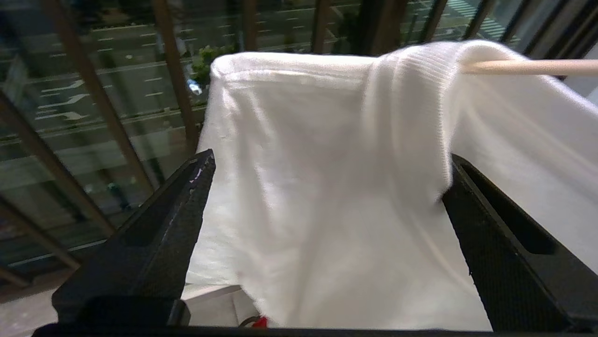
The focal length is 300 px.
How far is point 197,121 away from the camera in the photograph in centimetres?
60.0

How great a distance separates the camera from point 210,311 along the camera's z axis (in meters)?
0.874
